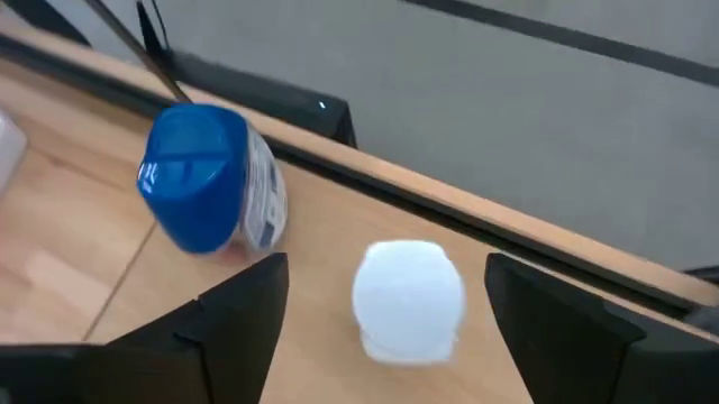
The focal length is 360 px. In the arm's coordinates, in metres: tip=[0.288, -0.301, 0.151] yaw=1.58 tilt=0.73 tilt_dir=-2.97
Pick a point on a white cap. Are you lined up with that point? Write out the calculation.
White cap: pixel (408, 290)
Spot straight below the gripper: (394, 279)
Error right in the picture ≈ 0.005 m
Error up in the picture ≈ -0.004 m
Picture right, in the arm's axes = (cos(yaw), sin(yaw)) = (cos(1.58), sin(1.58)) = (-0.009, 1.000)
Picture up, in the arm's axes = (-sin(yaw), cos(yaw)) = (-1.000, -0.009)
Move = error right × picture right + error up × picture up = 0.005 × (-0.009, 1.000) + (-0.004) × (-1.000, -0.009) = (0.004, 0.005) m
Target = tip + move = (0.288, -0.301) + (0.004, 0.005) = (0.292, -0.296) m
Distance to move = √(0.004² + 0.005²) = 0.006 m
Lined up (within 0.02 m)? 0.006 < 0.02, so yes
